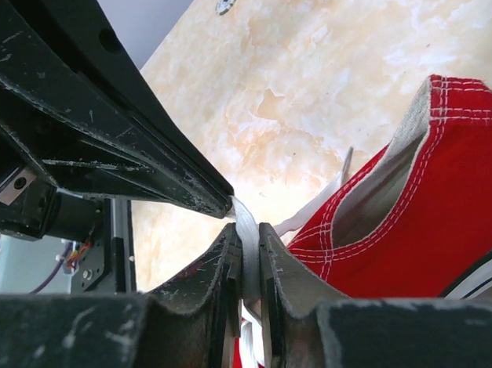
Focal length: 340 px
Operator: If a pan meant to centre the shoe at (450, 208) went the wrong way, which edge of the view would the shoe drift toward, left or right?
Robot: right
Operator: To slide the shoe to the nearest side edge of the photo, which way should it move, right or left?
Robot: right
